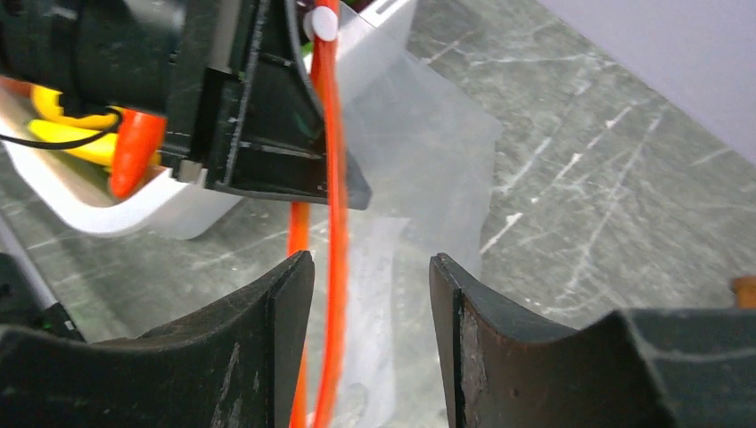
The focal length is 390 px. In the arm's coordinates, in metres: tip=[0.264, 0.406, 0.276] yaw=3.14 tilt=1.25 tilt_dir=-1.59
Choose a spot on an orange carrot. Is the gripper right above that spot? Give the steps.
Orange carrot: at (143, 127)
Going straight down, the gripper lands at: (370, 325)
Offset right in the picture ~ -0.183 m
Offset up in the picture ~ 0.138 m
Picture right, in the arm's axes = (cos(yaw), sin(yaw)) = (cos(3.14), sin(3.14)) = (-1.000, 0.002)
Picture up, in the arm's axes = (-sin(yaw), cos(yaw)) = (-0.002, -1.000)
Move = offset right * picture right + offset up * picture up = -0.183 * (-1.000, 0.002) + 0.138 * (-0.002, -1.000) = (0.183, -0.138) m
Goal = tip + move = (0.264, 0.406) + (0.183, -0.138) = (0.447, 0.268) m
Length of the move = sqrt(0.183**2 + (-0.138)**2) = 0.229 m
Lined up (within 0.02 m)? 0.229 >= 0.02, so no
